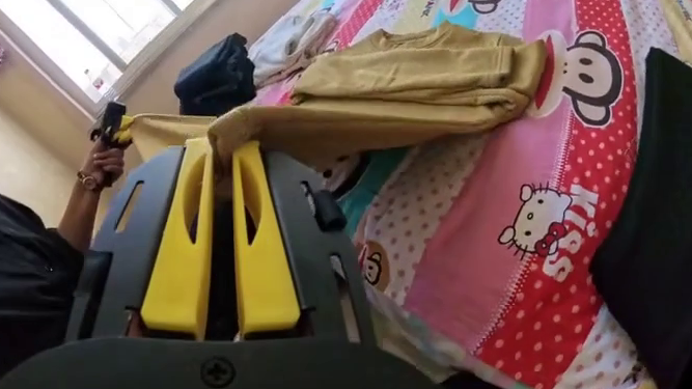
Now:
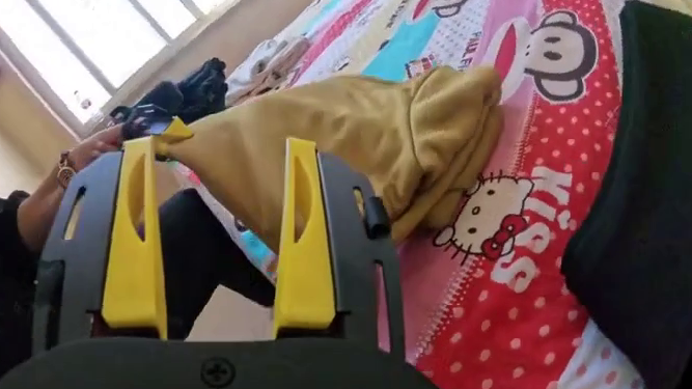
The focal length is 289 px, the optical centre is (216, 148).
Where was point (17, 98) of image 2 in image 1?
[25, 81]
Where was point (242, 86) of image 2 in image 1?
[272, 65]
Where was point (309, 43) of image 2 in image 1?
[337, 20]
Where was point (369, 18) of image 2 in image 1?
[402, 1]
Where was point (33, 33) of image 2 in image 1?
[36, 13]
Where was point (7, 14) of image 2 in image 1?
out of view
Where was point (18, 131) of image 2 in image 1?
[29, 116]
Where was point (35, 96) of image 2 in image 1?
[45, 79]
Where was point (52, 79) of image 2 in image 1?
[59, 59]
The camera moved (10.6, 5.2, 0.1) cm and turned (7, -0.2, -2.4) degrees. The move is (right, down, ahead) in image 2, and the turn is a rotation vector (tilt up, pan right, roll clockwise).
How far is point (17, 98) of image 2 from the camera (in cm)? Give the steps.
In image 1: (25, 81)
Lens distortion: too large to triangulate
Estimated depth: about 146.6 cm
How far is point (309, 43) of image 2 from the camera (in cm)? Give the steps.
In image 1: (337, 20)
Lens distortion: too large to triangulate
Estimated depth: about 90.5 cm
